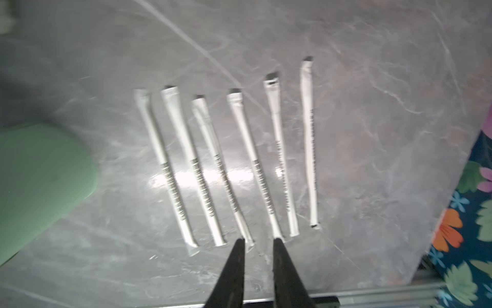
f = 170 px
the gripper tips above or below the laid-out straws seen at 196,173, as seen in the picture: below
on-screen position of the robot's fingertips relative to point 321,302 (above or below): above
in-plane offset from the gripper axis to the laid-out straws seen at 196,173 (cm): left 7.8; down 4.3
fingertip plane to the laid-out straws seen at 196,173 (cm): 13.2
